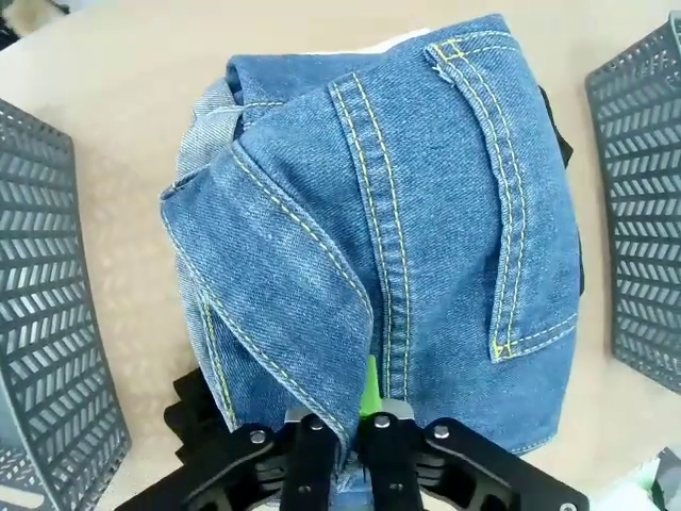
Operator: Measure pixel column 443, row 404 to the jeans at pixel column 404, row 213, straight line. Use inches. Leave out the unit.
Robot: 3.3
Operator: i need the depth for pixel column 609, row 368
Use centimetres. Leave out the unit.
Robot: 30.0
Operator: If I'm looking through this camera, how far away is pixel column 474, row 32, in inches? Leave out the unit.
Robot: 4.6
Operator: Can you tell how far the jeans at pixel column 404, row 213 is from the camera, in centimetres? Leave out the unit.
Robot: 12.4
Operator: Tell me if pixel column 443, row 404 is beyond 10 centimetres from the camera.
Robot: Yep.
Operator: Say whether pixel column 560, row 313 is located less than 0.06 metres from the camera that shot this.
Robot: Nope.
